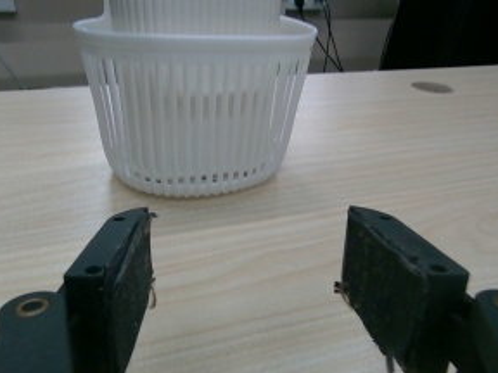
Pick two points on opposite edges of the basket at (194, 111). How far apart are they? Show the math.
Physical size ≈ 12.3 cm
Opposite edges: (92, 98), (300, 98)
Apparent size = 300 − 92 = 208 px
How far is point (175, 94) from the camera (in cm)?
19.5
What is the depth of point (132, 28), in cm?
24.0
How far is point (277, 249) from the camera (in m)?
0.202
